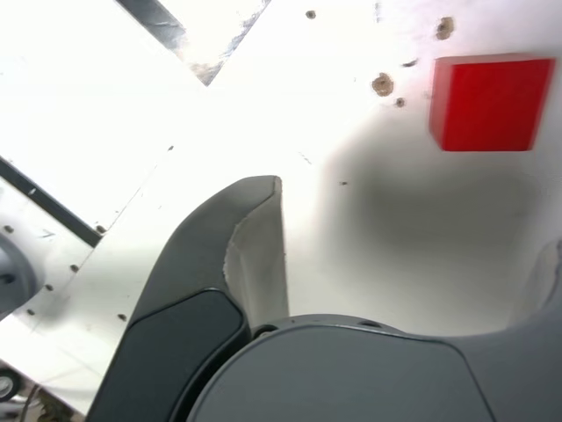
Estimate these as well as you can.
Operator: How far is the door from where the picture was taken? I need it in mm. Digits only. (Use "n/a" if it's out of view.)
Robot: n/a
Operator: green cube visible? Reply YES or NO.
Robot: NO
Operator: I'd like the distance from the camera to point column 340, row 108. I need it in mm. Digits only.
Robot: 207
Operator: Is point column 37, row 222 or point column 136, row 25 the nearer one?
Robot: point column 136, row 25
